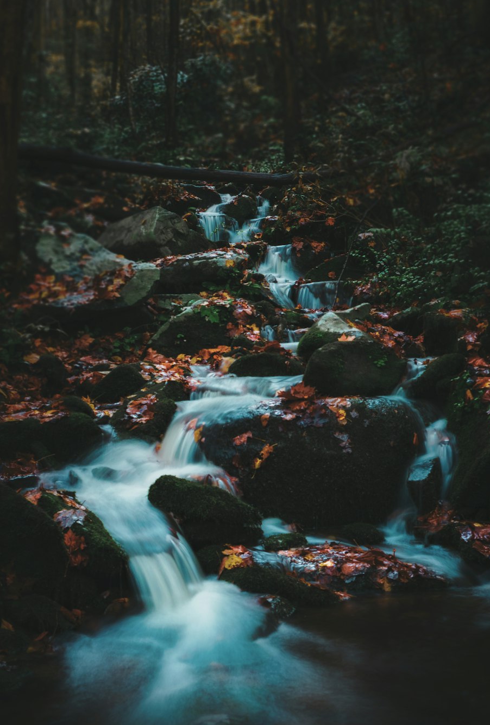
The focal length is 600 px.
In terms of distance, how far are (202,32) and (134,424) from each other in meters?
4.29

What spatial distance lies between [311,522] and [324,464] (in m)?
0.59

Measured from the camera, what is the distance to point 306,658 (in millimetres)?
3784

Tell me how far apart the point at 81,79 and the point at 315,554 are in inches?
313

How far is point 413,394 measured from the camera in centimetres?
641

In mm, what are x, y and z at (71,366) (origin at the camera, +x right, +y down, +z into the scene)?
(-2220, 50, 7645)

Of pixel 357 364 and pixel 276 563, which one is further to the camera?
pixel 357 364

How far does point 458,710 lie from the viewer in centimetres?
310

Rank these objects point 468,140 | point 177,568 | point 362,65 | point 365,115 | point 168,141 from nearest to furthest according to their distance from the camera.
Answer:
point 177,568, point 168,141, point 365,115, point 468,140, point 362,65

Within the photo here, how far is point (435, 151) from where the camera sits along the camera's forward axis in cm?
847

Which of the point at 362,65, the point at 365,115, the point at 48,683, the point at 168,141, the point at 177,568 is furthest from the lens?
the point at 362,65

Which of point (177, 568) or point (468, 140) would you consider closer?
point (177, 568)

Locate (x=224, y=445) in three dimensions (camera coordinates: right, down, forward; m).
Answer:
(-0.21, 0.83, 6.00)

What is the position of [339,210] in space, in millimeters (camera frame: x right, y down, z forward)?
(811, -1304, 5151)

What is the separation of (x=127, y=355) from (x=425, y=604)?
15.7ft

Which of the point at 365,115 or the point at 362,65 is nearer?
the point at 365,115

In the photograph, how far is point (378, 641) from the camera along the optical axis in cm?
389

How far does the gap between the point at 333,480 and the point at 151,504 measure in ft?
5.86

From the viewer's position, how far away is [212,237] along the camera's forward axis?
5084 millimetres

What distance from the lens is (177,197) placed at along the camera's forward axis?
5152 mm

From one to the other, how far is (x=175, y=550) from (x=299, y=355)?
2887mm

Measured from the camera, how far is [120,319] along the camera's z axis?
787cm

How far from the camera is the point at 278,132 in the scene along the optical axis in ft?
22.1
